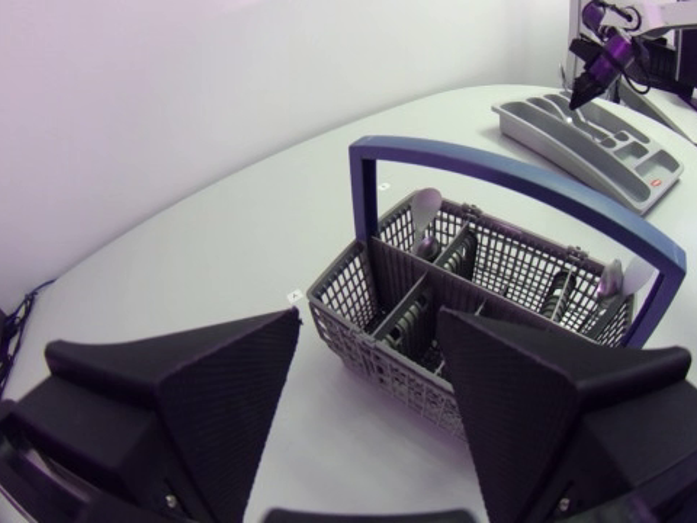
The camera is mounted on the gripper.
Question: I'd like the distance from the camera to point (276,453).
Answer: 26.7 cm

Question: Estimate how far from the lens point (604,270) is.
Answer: 19.4 cm

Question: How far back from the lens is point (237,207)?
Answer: 54.8 cm

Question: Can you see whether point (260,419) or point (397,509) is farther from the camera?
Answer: point (397,509)

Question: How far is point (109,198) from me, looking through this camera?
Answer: 52.8 cm

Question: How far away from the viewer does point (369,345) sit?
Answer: 21.7 cm

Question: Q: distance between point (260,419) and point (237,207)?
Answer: 51.6 cm

